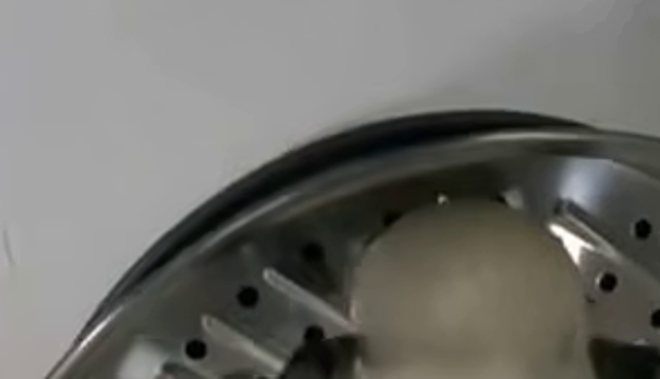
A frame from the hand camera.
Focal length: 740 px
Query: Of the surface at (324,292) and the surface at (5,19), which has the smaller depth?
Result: The surface at (324,292).
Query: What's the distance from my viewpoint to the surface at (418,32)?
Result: 0.376 metres.
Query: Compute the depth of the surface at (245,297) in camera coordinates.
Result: 0.237 metres.
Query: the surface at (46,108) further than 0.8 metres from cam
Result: No.
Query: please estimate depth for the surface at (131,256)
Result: 0.382 metres.
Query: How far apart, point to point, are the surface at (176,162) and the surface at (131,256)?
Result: 0.052 metres.
